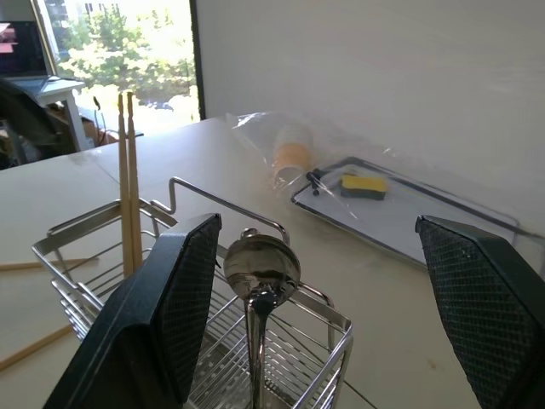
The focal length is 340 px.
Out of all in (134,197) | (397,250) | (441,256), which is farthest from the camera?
(397,250)

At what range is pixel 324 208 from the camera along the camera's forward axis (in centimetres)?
53.8

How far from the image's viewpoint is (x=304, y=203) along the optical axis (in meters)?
0.543

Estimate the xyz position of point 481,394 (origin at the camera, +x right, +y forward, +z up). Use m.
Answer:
(0.044, 0.069, -0.039)

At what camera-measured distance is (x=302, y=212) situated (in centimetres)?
54.6

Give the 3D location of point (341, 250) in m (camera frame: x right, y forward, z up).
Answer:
(0.103, 0.471, -0.063)

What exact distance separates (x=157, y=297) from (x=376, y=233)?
46.8 centimetres

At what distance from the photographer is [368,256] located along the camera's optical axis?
18.11 inches

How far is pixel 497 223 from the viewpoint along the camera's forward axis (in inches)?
21.98

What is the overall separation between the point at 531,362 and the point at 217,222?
79 millimetres

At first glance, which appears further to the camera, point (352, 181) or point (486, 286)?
point (352, 181)

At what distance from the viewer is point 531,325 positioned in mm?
59

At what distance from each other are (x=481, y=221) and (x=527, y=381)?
579 millimetres

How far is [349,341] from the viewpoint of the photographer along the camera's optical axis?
0.191 metres

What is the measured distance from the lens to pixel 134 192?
0.269 meters

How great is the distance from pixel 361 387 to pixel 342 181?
1.188 ft

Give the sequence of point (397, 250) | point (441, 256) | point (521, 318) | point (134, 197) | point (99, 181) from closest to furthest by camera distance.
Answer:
point (521, 318) < point (441, 256) < point (134, 197) < point (397, 250) < point (99, 181)

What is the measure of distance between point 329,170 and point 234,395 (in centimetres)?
43.6

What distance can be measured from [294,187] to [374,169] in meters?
0.191

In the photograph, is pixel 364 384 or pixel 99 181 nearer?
pixel 364 384

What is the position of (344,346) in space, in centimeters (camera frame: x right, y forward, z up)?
(4.2, 18.4, -7.8)

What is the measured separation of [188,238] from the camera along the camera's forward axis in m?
0.079

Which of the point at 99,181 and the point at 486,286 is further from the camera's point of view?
the point at 99,181
